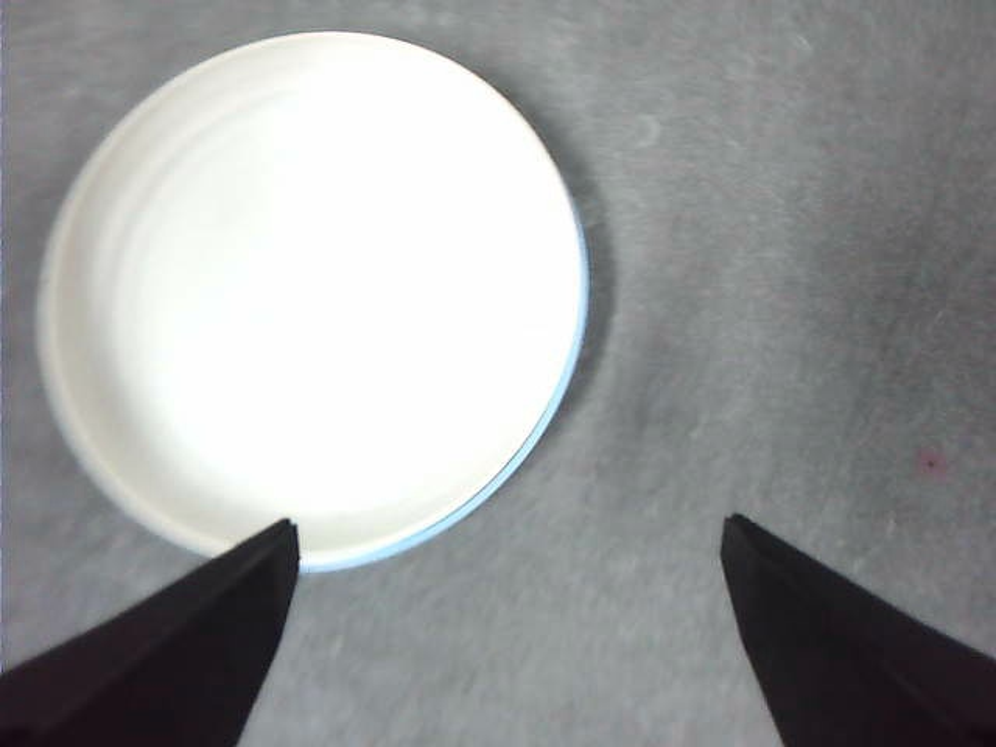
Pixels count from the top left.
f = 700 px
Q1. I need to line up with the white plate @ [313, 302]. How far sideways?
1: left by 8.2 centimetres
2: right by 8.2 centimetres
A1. 1

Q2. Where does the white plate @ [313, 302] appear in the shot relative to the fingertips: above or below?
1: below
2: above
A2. 2

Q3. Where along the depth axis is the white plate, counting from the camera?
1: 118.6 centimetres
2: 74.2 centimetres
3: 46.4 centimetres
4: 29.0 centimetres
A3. 4

